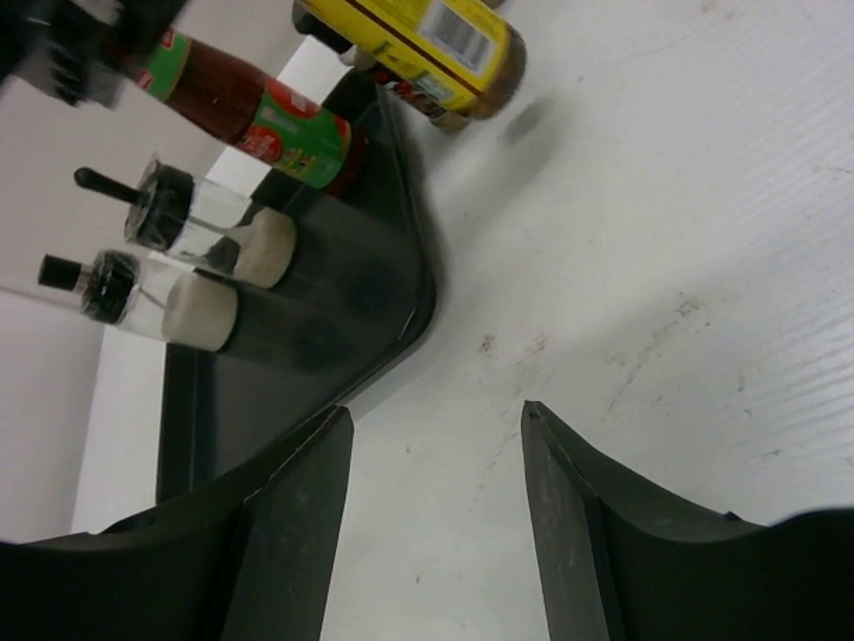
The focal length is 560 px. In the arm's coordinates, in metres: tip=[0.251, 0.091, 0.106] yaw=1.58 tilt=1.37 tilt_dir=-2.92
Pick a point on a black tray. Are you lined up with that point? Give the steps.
Black tray: at (227, 405)
Going straight down, the gripper lands at: (614, 461)
Offset right in the picture ≈ -0.341 m
Offset up in the picture ≈ 0.096 m
Picture right, in the arm's axes = (cos(yaw), sin(yaw)) = (cos(1.58), sin(1.58)) = (-0.009, 1.000)
Picture up, in the arm's axes = (-sin(yaw), cos(yaw)) = (-1.000, -0.009)
Move = offset right * picture right + offset up * picture up = -0.341 * (-0.009, 1.000) + 0.096 * (-1.000, -0.009) = (-0.093, -0.342) m
New position = tip + move = (0.251, 0.091) + (-0.093, -0.342) = (0.158, -0.251) m
Distance to move = sqrt((-0.093)^2 + (-0.342)^2) = 0.354 m
Lined up (within 0.02 m)? 0.354 >= 0.02, so no
